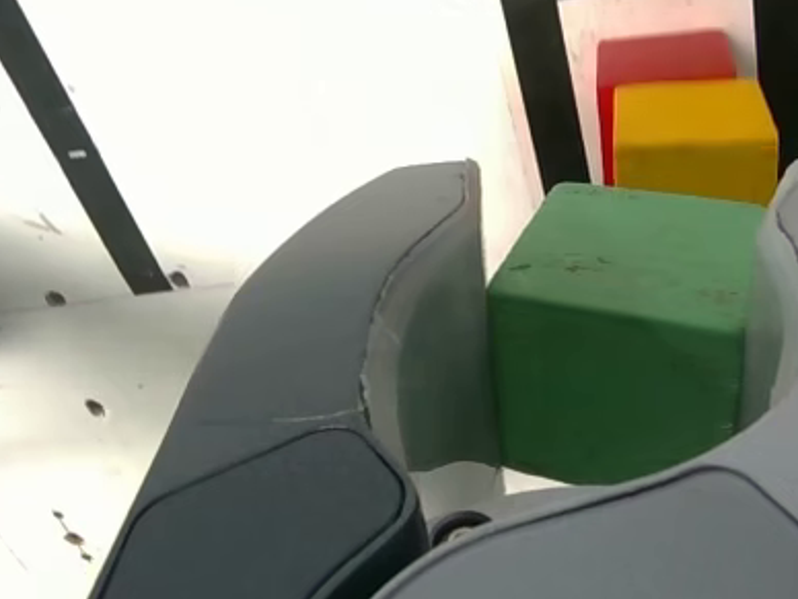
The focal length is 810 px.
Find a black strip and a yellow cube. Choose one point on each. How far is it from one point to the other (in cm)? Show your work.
Black strip: at (7, 27), depth ~ 29.1 cm
Yellow cube: at (692, 136), depth ~ 20.5 cm
Offset across the image ~ 23.4 cm
Depth offset = 29.1 - 20.5 = 8.6 cm
Straight-line distance = sqrt(offset across the image**2 + depth offset**2) = sqrt(23.4**2 + 8.6**2) = 24.9 cm
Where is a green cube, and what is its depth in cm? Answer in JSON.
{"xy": [618, 297], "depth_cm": 12.1}
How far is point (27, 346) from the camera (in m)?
0.380
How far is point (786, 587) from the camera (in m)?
0.056
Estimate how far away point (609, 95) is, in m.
0.243
